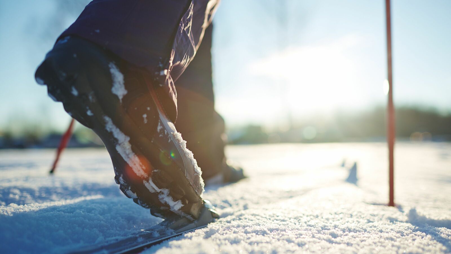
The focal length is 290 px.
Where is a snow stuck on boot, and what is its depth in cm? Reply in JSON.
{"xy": [117, 81], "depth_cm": 33.2}
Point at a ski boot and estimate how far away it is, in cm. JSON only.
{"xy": [126, 126], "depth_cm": 33.5}
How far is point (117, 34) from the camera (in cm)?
34.6
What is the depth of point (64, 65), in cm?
31.2
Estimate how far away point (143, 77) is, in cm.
35.7
